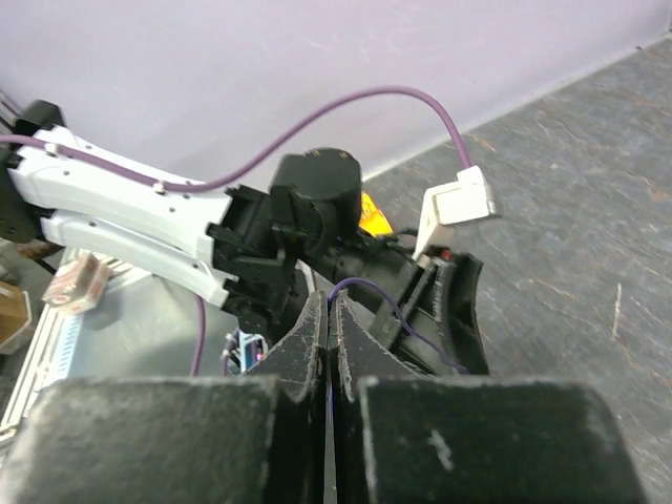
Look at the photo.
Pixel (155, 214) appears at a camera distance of 14.4 inches.
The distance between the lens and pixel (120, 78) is 23.0 inches.
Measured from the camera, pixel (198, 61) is 23.3 inches away.
